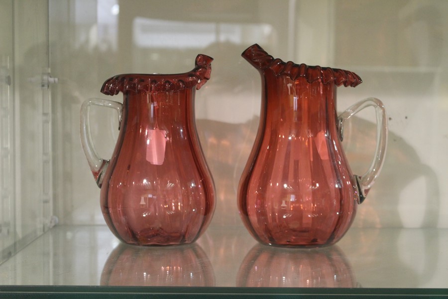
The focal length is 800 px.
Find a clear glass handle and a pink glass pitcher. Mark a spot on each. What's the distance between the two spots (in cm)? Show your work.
Clear glass handle: at (381, 141), depth ≈ 89.0 cm
Pink glass pitcher: at (303, 156), depth ≈ 84.5 cm
Offset across the image ≈ 9.1 cm
Depth offset = 89.0 - 84.5 = 4.5 cm
Distance = √(offset across the image² + depth offset²) = √(9.1² + 4.5²) = 10.2 cm
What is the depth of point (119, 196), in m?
0.853
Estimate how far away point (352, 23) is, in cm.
103.2
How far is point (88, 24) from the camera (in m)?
1.027
